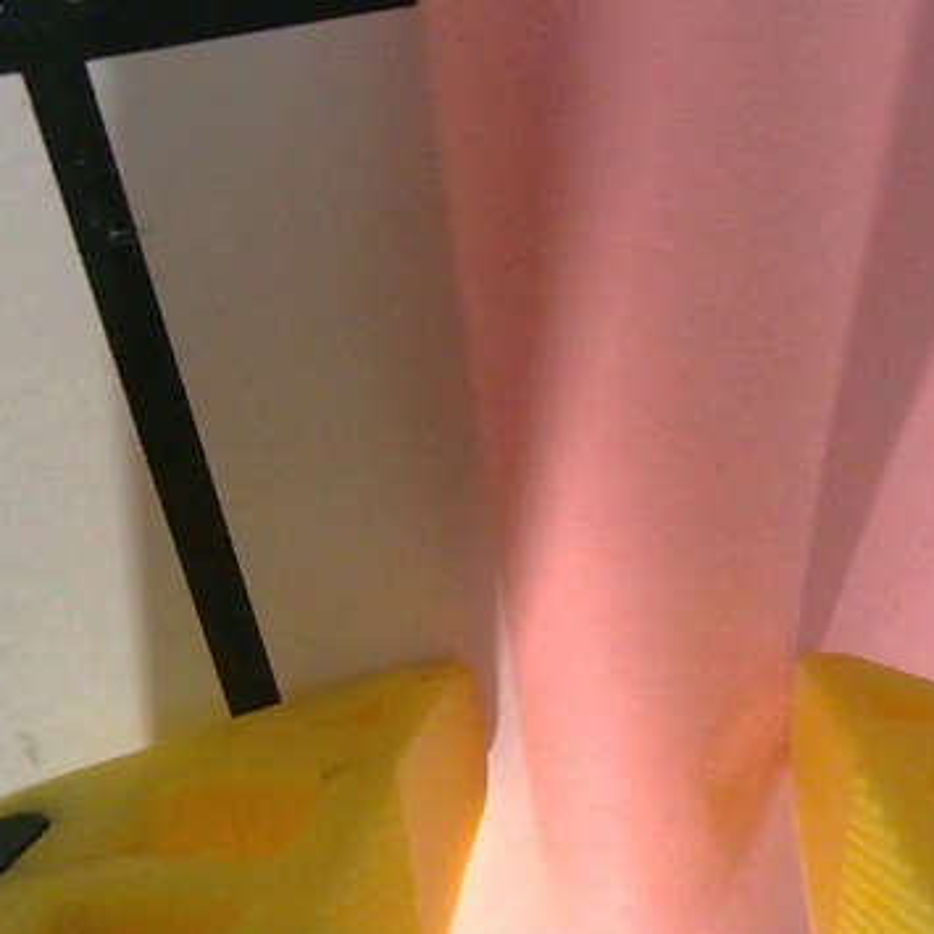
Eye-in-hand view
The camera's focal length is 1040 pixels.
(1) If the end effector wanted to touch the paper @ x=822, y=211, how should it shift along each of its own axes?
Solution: right by 17 millimeters, up by 41 millimeters and forward by 16 millimeters
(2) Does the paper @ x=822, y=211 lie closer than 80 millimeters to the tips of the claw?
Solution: yes
